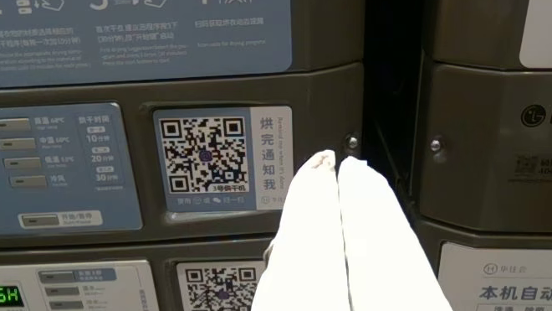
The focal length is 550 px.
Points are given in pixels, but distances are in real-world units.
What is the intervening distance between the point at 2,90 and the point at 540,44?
14.46 inches

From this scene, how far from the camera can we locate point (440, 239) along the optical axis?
45.4 cm

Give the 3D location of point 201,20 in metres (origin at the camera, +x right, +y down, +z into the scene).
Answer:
(-0.049, -0.087, 0.372)

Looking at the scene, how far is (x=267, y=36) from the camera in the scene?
1.248ft

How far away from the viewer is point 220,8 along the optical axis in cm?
37.0

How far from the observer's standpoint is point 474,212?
43.0 cm

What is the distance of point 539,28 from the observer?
0.366m

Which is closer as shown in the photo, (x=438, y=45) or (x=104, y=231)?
(x=438, y=45)

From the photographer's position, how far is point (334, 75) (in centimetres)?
40.2

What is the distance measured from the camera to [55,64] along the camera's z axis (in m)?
0.380

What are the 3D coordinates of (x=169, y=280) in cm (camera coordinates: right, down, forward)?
(-9.2, 10.7, 46.1)

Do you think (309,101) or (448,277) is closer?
(309,101)

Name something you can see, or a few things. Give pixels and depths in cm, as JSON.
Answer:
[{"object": "QR sticker", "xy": [207, 154], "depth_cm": 41.6}]

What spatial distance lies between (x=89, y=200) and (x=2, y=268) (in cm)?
10.7

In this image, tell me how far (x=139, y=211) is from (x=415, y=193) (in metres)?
0.228

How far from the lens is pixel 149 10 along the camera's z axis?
36.7 cm

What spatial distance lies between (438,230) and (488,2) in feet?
0.600

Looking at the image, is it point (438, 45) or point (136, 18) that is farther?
point (438, 45)
